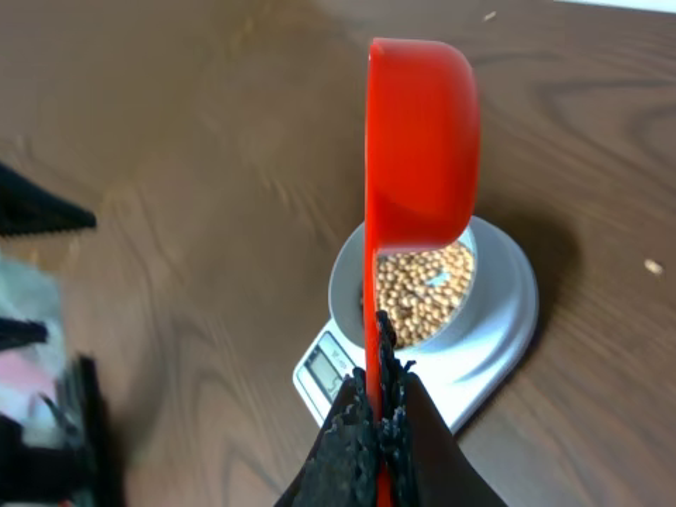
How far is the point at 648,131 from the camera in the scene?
33.3 cm

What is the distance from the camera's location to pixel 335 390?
15.58 inches

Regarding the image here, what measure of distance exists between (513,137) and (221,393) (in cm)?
40.0

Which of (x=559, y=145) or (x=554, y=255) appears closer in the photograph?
(x=554, y=255)

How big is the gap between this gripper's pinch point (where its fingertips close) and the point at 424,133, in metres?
0.067

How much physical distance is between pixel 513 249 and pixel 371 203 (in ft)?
0.811

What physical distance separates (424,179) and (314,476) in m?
0.074

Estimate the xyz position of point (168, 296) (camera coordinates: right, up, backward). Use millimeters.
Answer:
(-239, -61, -665)

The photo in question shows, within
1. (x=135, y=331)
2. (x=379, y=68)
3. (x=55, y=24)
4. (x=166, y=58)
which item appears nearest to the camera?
(x=379, y=68)

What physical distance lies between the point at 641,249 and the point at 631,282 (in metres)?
0.025

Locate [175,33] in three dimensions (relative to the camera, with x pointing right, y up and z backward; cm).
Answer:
(-30.5, 41.6, -87.7)

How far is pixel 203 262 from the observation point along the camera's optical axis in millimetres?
647

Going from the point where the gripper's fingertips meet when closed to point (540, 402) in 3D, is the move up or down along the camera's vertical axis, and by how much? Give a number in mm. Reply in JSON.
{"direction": "down", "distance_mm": 67}

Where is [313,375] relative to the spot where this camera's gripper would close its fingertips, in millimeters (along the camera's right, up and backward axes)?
(-28, -76, -322)

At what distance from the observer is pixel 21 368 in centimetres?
108.8

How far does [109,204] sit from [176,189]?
254 millimetres

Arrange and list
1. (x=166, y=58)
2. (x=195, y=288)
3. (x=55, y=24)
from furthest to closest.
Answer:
(x=166, y=58), (x=55, y=24), (x=195, y=288)

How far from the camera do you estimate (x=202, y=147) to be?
815 millimetres

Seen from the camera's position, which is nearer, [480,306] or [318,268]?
[480,306]

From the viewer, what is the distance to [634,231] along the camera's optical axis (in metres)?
0.310

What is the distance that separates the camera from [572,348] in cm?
30.4

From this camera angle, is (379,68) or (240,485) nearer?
(379,68)

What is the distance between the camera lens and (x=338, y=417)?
80 millimetres

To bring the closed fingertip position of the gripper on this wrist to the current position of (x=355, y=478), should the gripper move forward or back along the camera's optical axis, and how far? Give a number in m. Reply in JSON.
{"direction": "back", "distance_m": 0.033}

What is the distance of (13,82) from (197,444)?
2.353 feet

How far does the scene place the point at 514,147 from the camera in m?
0.405

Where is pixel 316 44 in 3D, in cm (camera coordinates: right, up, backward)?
(-3.3, 33.2, -72.5)
